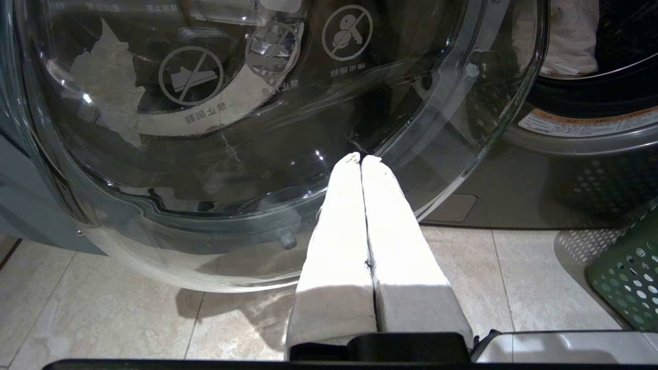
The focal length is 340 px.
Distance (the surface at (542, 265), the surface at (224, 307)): 75 centimeters.
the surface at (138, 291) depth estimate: 77 centimeters.
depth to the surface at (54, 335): 71 centimeters.
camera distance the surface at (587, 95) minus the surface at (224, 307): -14 centimeters.
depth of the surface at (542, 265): 79 centimeters.
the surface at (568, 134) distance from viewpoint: 60 centimeters.
